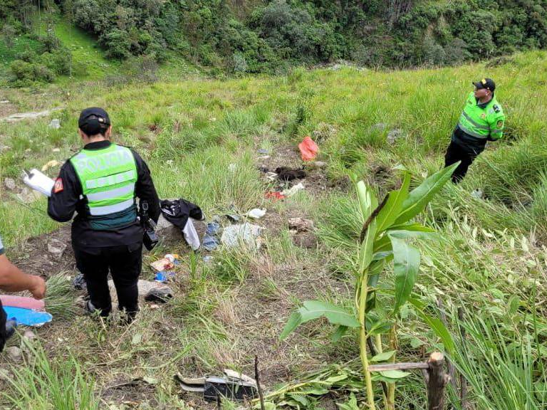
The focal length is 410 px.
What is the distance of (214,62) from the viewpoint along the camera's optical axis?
4951 cm

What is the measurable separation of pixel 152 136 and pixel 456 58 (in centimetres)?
4505

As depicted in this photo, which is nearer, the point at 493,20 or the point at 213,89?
the point at 213,89

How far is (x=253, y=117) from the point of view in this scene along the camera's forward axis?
25.9 feet

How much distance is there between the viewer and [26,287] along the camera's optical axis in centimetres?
201

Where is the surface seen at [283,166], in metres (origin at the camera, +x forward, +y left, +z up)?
(6.02, -0.15, 0.57)

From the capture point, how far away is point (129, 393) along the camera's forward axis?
2.15 meters

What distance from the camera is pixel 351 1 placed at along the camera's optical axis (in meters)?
66.9

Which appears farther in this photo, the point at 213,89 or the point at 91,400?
the point at 213,89

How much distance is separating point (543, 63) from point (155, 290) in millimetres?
9279

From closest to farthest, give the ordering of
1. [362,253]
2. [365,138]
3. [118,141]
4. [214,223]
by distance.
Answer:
[362,253], [214,223], [365,138], [118,141]

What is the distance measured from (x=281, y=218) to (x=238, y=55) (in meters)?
49.5

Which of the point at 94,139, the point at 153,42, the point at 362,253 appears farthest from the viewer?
the point at 153,42

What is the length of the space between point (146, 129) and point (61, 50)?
35.6 m

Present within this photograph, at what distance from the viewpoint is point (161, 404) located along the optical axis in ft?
6.58

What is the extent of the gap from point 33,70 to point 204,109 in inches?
1108

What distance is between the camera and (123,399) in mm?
2108

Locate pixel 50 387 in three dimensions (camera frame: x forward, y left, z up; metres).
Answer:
(1.70, 0.95, -0.78)

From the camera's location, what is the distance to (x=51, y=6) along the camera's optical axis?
4624 cm

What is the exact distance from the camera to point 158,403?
204cm

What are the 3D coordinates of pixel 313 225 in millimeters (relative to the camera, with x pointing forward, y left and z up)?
(4033, -386, -207)

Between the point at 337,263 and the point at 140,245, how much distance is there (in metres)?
1.47

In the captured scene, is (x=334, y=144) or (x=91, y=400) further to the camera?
(x=334, y=144)
